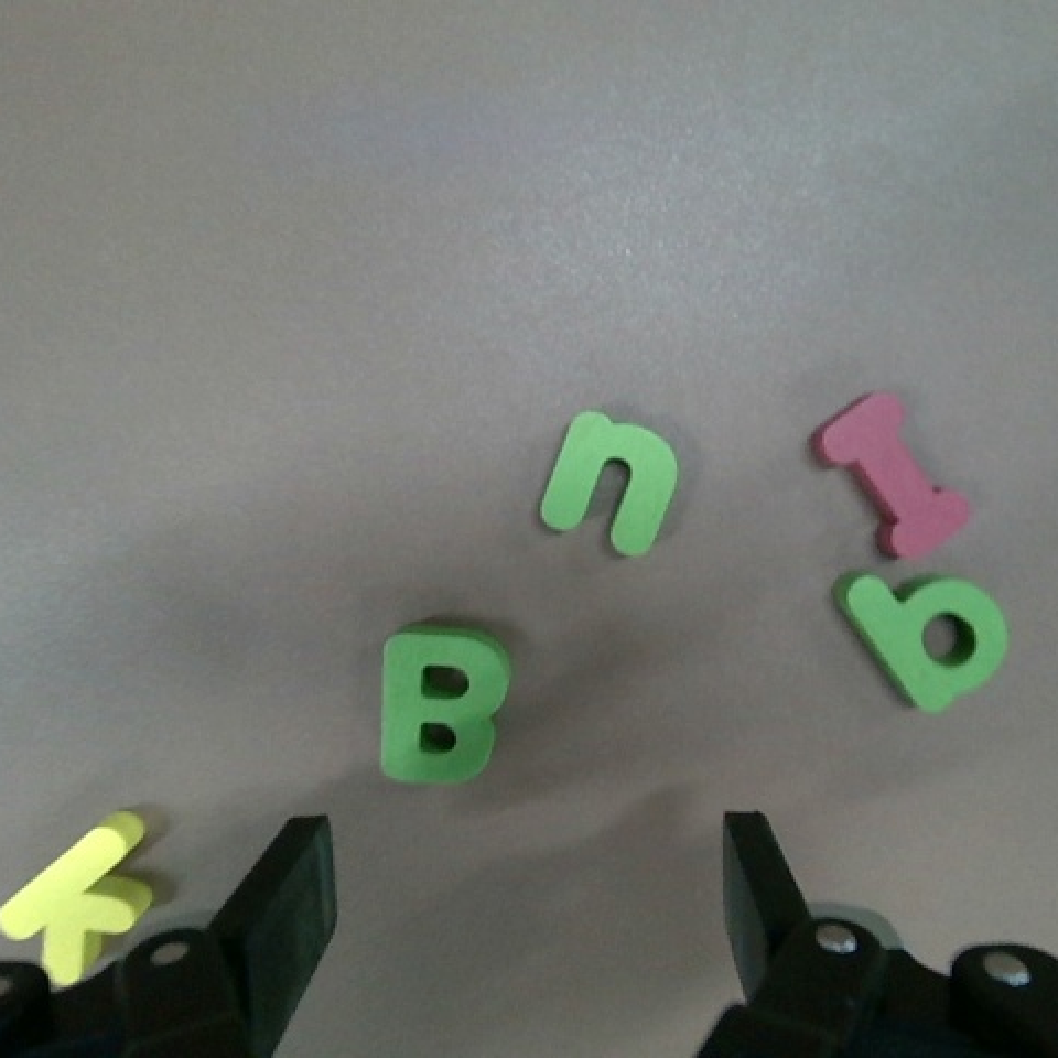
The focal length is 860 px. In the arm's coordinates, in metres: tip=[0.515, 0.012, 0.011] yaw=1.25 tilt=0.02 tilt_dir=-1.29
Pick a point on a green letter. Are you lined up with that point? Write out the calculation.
Green letter: at (444, 673)
Where the gripper would land: (533, 806)
Gap right in the picture ≈ -0.017 m
Gap up in the picture ≈ 0.030 m
Picture right, in the arm's axes = (cos(yaw), sin(yaw)) = (cos(1.25), sin(1.25)) = (0.315, 0.949)
Picture up, in the arm's axes = (-sin(yaw), cos(yaw)) = (-0.949, 0.315)
Move = gap right × picture right + gap up × picture up = -0.017 × (0.315, 0.949) + 0.030 × (-0.949, 0.315) = (-0.034, -0.007) m
Target = tip + move = (0.515, 0.012) + (-0.034, -0.007) = (0.481, 0.005) m
Distance to move = √((-0.034)² + (-0.007)²) = 0.035 m
Lined up (within 0.02 m)? 0.035 ≥ 0.02, so no
